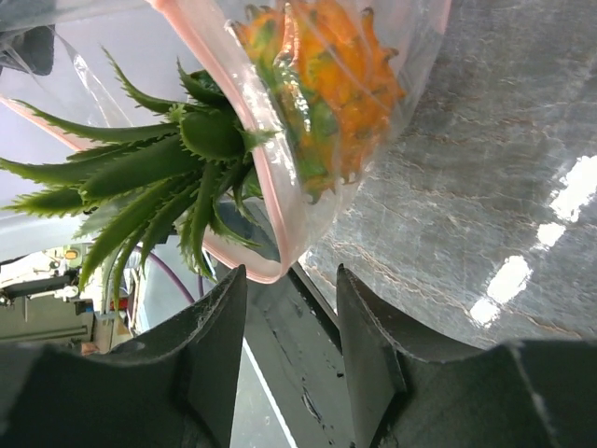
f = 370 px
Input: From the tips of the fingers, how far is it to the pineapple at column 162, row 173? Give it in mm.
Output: 68 millimeters.
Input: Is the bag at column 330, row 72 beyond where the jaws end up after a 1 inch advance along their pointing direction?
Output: Yes.
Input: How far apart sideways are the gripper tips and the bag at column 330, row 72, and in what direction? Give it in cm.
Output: Right: 1.6 centimeters.
